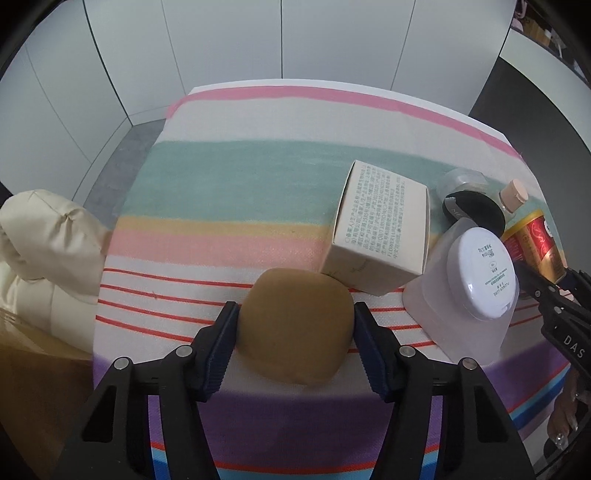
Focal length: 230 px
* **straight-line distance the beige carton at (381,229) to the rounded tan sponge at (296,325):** 6.0 centimetres.
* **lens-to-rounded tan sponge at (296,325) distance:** 10.6 centimetres.
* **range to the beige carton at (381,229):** 9.1 centimetres.
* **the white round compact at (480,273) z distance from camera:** 9.2 centimetres.
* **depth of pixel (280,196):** 15.6 centimetres.
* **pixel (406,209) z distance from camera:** 9.4 centimetres.
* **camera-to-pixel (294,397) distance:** 10.6 centimetres.
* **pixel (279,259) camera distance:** 13.8 centimetres.
